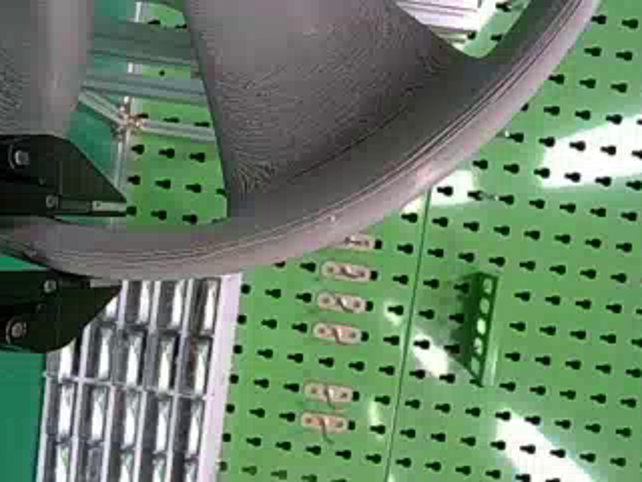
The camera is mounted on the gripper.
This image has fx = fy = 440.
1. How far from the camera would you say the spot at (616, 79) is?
70.8 cm from the camera.
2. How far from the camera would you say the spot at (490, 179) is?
70.4 cm from the camera.
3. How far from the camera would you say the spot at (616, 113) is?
71.0 cm from the camera.
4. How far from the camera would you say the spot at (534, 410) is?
72.0 cm from the camera.
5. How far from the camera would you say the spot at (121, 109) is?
64.4 cm from the camera.
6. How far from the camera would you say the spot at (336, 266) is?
69.8 cm from the camera.
